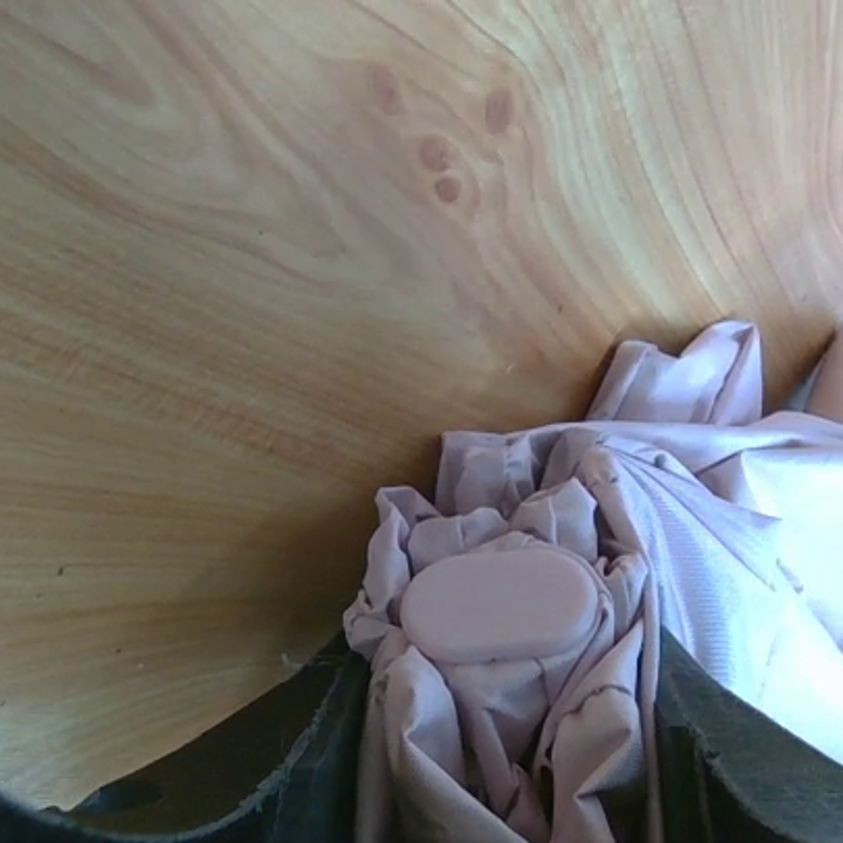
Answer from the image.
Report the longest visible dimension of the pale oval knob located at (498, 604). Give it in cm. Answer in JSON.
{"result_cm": 2.4}
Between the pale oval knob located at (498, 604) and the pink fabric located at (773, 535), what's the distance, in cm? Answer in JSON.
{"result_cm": 6.3}
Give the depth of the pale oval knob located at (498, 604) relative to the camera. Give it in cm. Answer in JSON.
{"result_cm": 11.1}
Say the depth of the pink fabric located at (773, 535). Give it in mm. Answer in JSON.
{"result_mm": 153}
